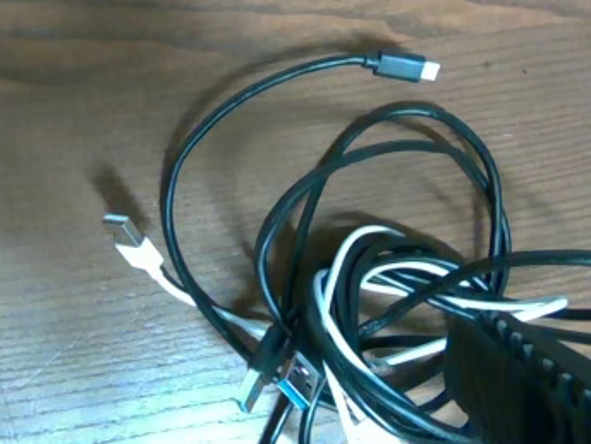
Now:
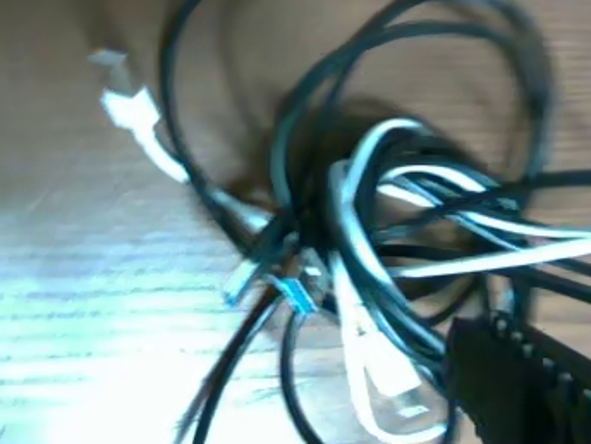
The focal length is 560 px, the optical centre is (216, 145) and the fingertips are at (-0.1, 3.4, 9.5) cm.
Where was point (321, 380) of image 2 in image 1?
out of view
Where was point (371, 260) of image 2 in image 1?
[351, 355]
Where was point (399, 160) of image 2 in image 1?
[373, 263]
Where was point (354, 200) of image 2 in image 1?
[332, 304]
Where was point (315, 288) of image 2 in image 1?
[309, 385]
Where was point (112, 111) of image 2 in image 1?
[126, 257]
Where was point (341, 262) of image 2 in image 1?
[324, 360]
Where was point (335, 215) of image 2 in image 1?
[317, 320]
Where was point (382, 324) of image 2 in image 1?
[369, 410]
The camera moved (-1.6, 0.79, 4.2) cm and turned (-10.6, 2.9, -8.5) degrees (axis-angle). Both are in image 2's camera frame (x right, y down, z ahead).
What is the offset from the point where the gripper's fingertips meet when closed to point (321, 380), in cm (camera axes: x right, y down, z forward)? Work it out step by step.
In image 1: out of view, so can't triangulate
Depth ≈ 21.4 cm
Right of the camera = (x - centre x) * depth / focal length = (321 - 216) * 21.4 / 560 = 4.0 cm
Down from the camera = (y - centre y) * depth / focal length = (380 - 145) * 21.4 / 560 = 9.0 cm
Offset = (right, down, depth) - fingertips = (4.0, 9.0, 21.4) - (-0.1, 3.4, 9.5) = (4.1, 5.6, 11.9) cm
Between the fingers? no
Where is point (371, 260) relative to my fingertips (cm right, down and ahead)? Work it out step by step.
In image 1: (351, 355)
Lens distortion: small
Corrected for the turn = (351, 355) rotated by (10.6, -2.9, 8.5) degrees = (292, 256)
Disparity in x = 292 - 371 = -79 px
Pixels from centre = 292 - 216 = 76 px
Depth = (focal length * move right - pixels from centre * move ahead) / disparity = (560 * (-1.6) - 76 * 4.2) / (-79) = (-896 - 319.2) / (-79) = -1215.2 / (-79) = 15.4 cm
Right of the camera = (x - centre x) * depth / focal length = (371 - 216) * 15.4 / 560 = 4.3 cm
Down from the camera = (y - centre y) * depth / focal length = (260 - 145) * 15.4 / 560 = 3.2 cm
Offset = (right, down, depth) - fingertips = (4.3, 3.2, 15.4) - (-0.1, 3.4, 9.5) = (4.4, -0.2, 5.9) cm
Between the fingers? no
